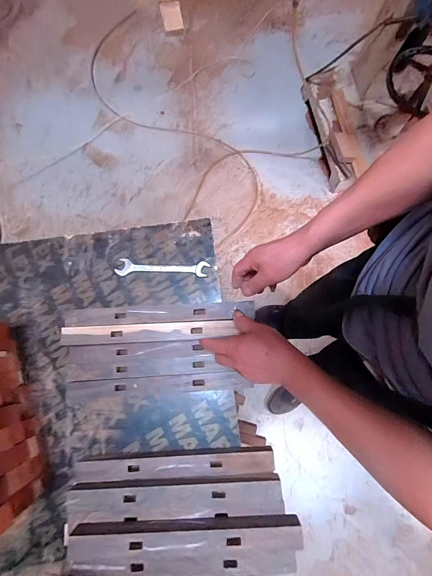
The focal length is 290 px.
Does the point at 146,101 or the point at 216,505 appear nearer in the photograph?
the point at 216,505

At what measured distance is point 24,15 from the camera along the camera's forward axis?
153.6cm

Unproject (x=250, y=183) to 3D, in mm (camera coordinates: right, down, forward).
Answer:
(168, -510, 1390)

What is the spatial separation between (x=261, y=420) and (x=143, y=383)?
838 mm

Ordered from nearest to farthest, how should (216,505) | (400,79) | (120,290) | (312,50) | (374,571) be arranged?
(216,505) < (120,290) < (374,571) < (400,79) < (312,50)

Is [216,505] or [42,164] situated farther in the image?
[42,164]

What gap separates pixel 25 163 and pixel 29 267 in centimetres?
114.9

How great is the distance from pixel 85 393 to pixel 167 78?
5.359 feet

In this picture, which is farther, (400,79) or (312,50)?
(312,50)

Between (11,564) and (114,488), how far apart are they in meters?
0.23

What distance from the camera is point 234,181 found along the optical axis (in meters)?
1.39

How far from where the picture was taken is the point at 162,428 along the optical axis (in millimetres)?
513

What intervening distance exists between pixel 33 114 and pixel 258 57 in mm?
1184

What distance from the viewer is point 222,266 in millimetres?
1283

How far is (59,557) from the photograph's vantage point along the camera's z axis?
470 mm

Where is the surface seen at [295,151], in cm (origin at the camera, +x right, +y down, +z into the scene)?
(38.9, -67.0, 140.6)

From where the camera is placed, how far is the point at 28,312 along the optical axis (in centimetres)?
55.5

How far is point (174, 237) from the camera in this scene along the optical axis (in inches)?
22.89

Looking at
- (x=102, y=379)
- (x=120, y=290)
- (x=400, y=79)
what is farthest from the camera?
(x=400, y=79)

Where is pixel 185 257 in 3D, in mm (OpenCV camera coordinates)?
(-61, -61, 571)

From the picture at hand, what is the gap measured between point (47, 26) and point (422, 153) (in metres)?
2.21

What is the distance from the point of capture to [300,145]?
1.40 meters

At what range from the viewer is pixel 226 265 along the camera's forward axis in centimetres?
128.2
